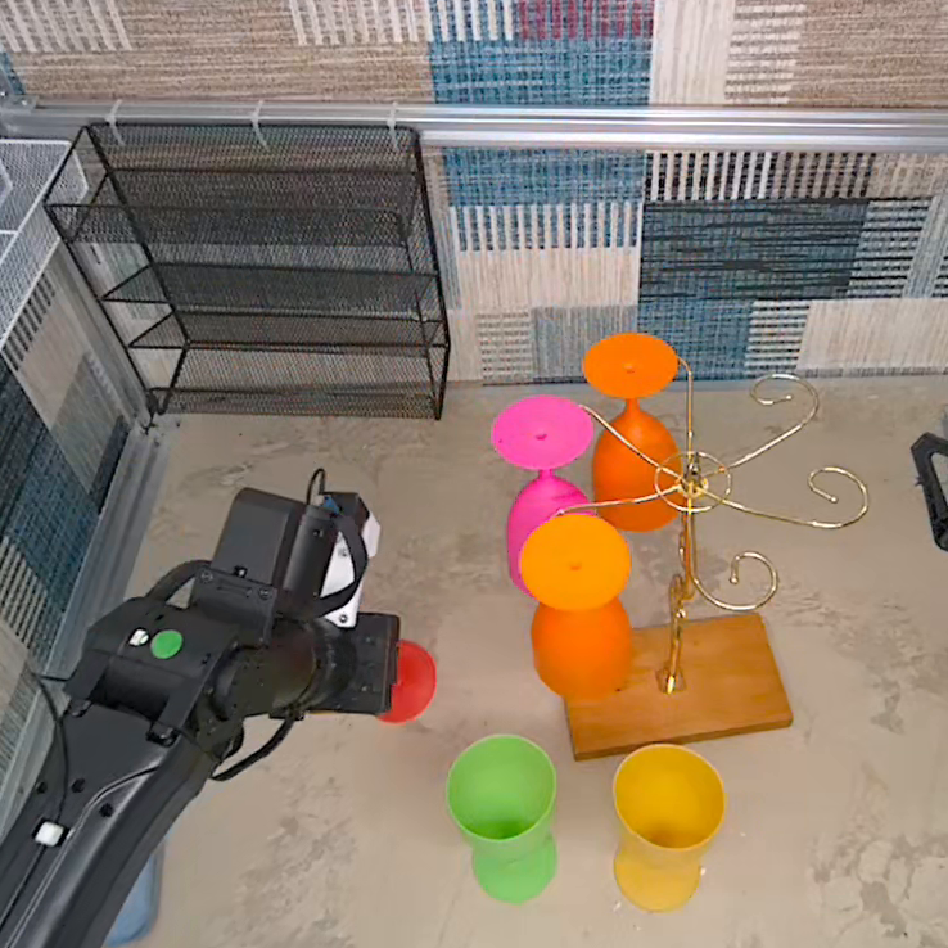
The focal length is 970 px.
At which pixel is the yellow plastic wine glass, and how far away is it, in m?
(669, 799), 0.792 m
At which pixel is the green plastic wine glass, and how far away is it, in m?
(502, 789), 0.793 m
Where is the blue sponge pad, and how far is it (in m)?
(132, 925), 0.809 m
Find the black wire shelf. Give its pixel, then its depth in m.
(248, 271), 1.125 m
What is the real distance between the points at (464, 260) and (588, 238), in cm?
14.7
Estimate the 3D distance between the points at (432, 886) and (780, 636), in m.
0.416
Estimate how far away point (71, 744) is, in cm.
45.5
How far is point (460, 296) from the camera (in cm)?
116.5
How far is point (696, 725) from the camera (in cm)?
93.9
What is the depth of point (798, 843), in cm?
88.0
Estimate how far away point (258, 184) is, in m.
1.035
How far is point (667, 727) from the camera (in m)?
0.939
